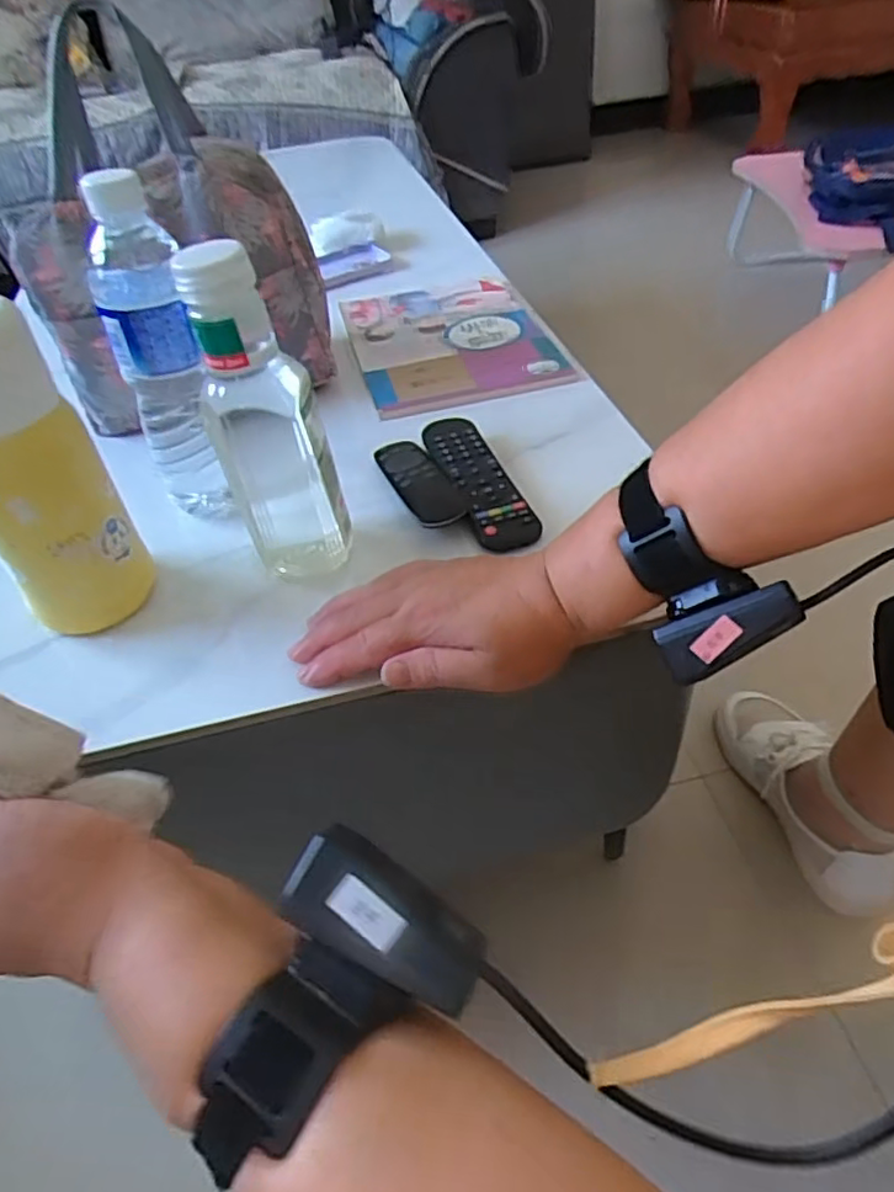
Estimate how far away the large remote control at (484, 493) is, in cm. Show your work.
Opposite edges: (435, 421), (520, 550)
Physical size across the line of sight ≈ 11.5 cm
Size in pixels = √((520 - 435)² + (550 - 421)²) = 154 px
Focal length ≈ 740 px
Depth = focal length × physical size / size in pixels = 740 × 11.5 / 154 = 55.3 cm
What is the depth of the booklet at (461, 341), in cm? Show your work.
Opposite edges: (359, 370), (556, 338)
Physical size across the line of sight ≈ 20.3 cm
Size in pixels = √((556 - 359)² + (370 - 338)²) = 200 px
Depth = focal length × physical size / size in pixels = 740 × 20.3 / 200 = 75.1 cm
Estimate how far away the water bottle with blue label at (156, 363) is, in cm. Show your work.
Opposite edges: (115, 169), (187, 512)
Physical size across the line of sight ≈ 24.0 cm
Size in pixels = √((187 - 115)² + (512 - 169)²) = 350 px
Depth = focal length × physical size / size in pixels = 740 × 24.0 / 350 = 50.7 cm
